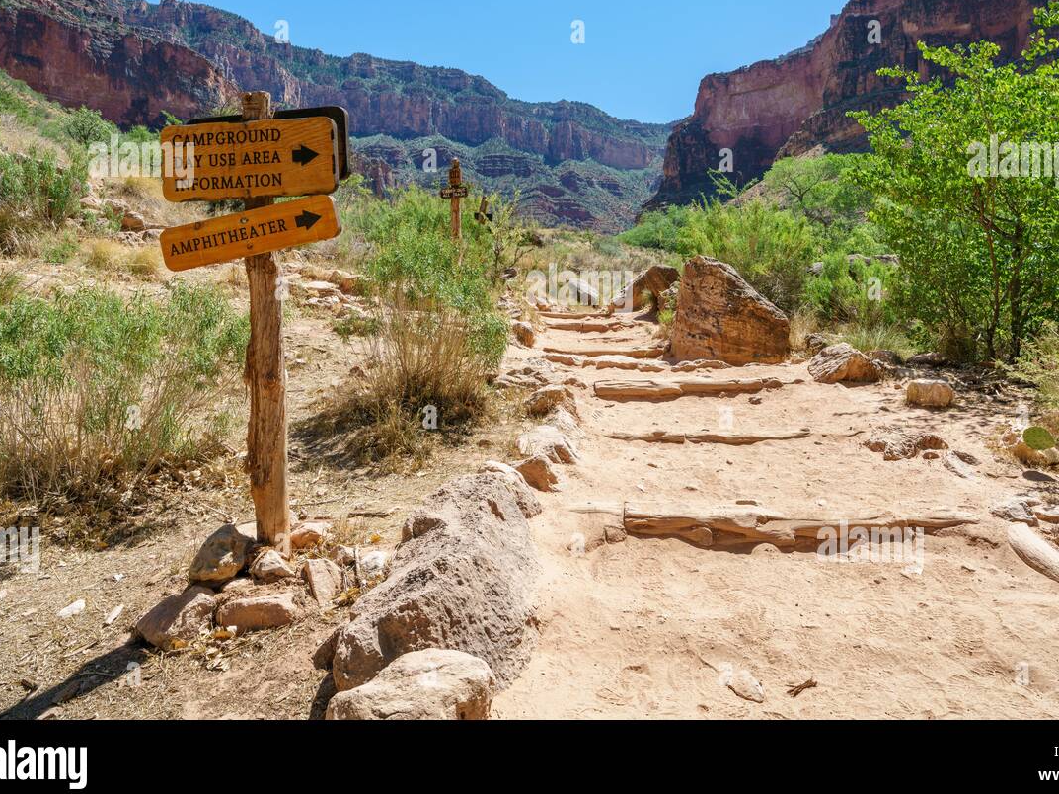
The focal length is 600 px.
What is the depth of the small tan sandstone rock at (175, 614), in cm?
227.5
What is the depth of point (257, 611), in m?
2.30
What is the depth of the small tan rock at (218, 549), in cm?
252.0
